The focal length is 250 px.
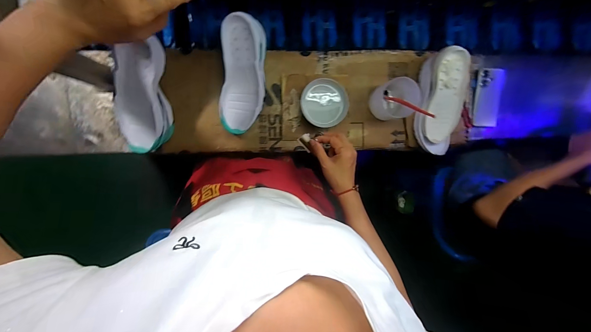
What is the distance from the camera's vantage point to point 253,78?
20.83 inches

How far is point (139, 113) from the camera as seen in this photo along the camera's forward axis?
1.701 ft

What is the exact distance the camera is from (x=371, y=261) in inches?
10.40

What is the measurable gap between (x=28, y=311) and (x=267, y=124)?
1.769 ft

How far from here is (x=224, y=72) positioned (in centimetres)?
54.2

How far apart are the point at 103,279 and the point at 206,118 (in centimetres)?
50.2

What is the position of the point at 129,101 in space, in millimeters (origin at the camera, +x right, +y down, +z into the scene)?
(-337, -132, 510)

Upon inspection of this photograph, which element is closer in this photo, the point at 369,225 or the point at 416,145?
the point at 369,225

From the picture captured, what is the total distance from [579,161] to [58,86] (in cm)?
117.6

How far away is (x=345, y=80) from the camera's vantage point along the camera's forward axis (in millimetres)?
661

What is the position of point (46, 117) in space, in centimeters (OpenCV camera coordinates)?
(-59.5, -11.7, 60.1)

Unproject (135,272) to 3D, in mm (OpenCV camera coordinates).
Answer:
(-117, 77, 183)

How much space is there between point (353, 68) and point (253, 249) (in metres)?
0.575

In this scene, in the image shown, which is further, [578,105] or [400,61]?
[578,105]

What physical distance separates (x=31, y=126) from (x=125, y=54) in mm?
417

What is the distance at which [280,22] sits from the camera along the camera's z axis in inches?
26.43

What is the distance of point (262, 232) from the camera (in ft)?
0.809

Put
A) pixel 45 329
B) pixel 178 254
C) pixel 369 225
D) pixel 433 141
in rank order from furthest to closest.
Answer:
pixel 433 141
pixel 369 225
pixel 178 254
pixel 45 329

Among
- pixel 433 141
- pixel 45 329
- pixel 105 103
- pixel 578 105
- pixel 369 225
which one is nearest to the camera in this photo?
pixel 45 329

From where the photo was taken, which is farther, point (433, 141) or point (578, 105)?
point (578, 105)

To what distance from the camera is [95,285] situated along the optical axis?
0.557ft

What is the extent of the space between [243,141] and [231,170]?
13.3 cm

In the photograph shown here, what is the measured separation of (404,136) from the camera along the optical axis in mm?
697
